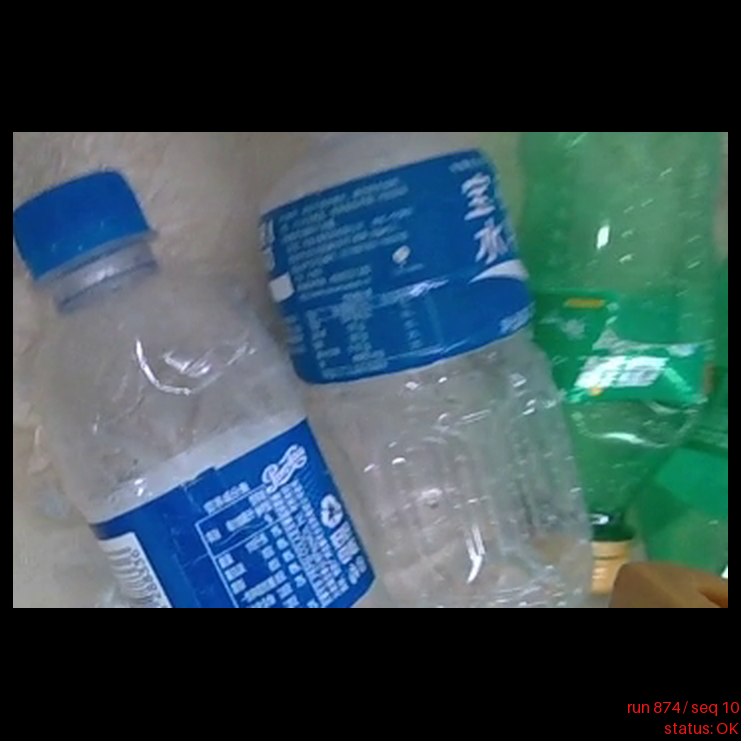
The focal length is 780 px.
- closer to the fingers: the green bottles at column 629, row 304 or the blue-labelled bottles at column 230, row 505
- The blue-labelled bottles
